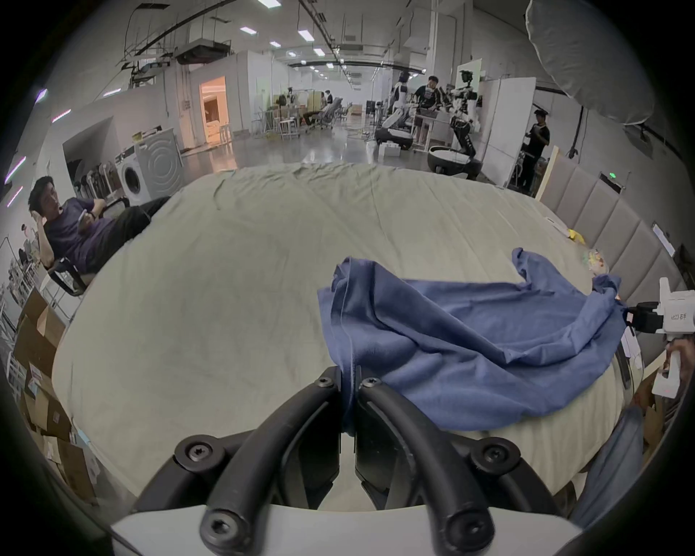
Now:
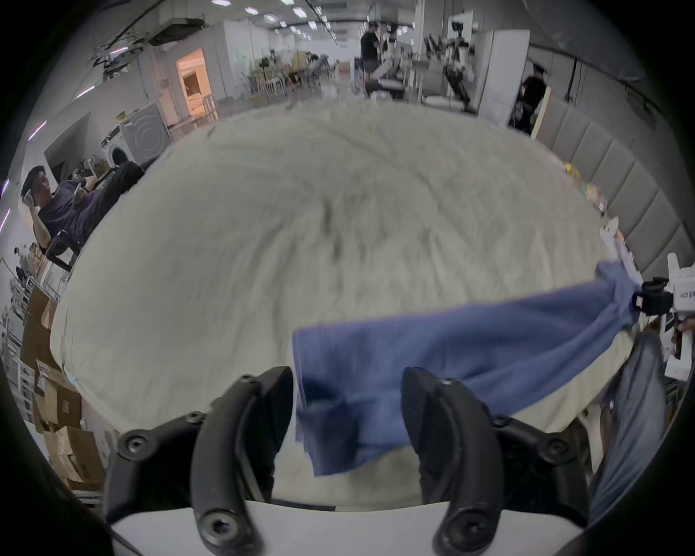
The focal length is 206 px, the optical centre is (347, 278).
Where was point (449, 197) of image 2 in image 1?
hidden
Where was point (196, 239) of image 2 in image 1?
[202, 357]
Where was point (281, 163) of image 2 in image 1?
[282, 270]
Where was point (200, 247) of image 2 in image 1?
[208, 370]
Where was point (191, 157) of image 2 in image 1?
[195, 223]
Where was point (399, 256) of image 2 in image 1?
hidden
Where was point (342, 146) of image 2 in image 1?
[345, 249]
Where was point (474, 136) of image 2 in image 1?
[480, 214]
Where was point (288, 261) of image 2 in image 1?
hidden
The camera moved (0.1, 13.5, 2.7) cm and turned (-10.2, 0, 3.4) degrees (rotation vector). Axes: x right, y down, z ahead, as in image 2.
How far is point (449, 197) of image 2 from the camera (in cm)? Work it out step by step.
In image 1: hidden, so can't triangulate
Depth ≈ 26.6 cm
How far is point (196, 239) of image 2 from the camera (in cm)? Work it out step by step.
In image 1: (202, 357)
Lens distortion: too large to triangulate
Depth ≈ 22.6 cm
